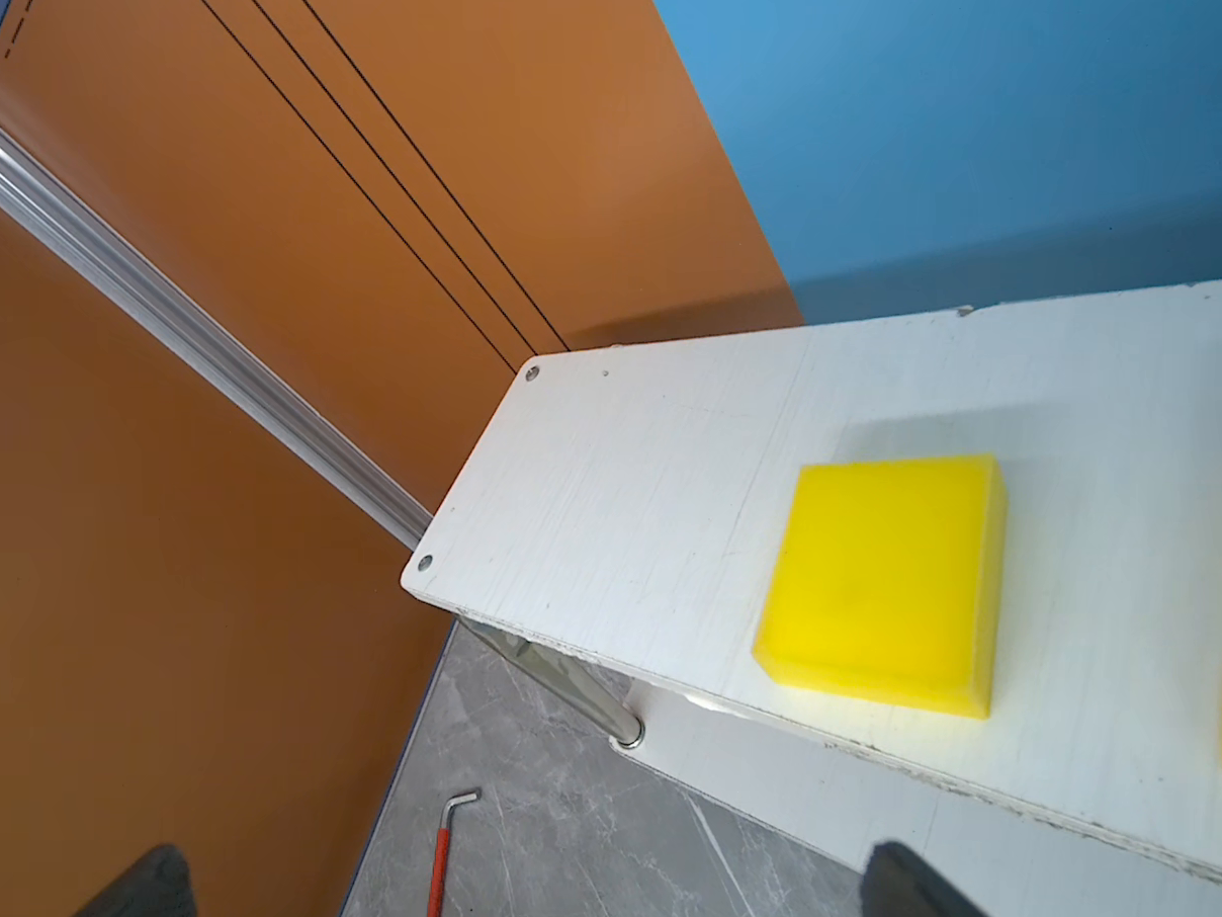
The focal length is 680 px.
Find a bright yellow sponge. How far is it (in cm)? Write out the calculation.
Location: (881, 611)
Edges: (869, 698), (890, 461)
Apparent size = sqrt((890 - 869)^2 + (698 - 461)^2) = 238 px
True size: about 8.6 cm
Distance from the camera = focal length * true size / apparent size = 680 * 8.6 / 238 = 24.6 cm
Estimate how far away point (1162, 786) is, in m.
0.187
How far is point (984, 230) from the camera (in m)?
0.425
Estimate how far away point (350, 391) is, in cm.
81.9
